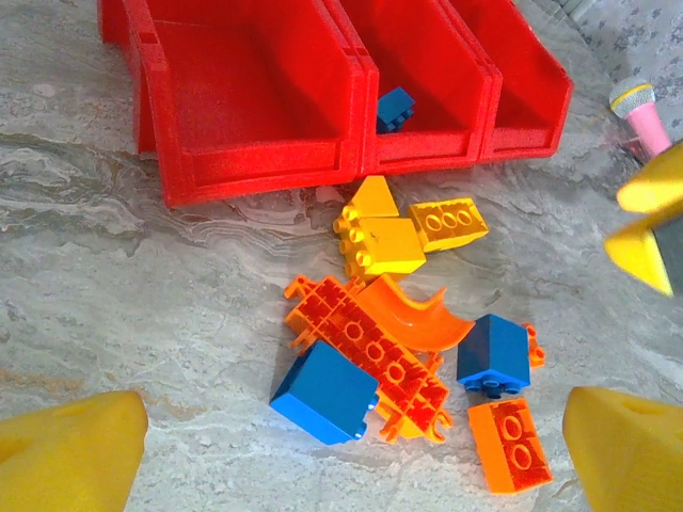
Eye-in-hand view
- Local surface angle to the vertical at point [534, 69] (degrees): 3
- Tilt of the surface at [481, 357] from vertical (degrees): 2
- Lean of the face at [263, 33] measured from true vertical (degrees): 2
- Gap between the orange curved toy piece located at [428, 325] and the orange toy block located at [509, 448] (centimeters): 3.6
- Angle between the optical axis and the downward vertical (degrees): 37
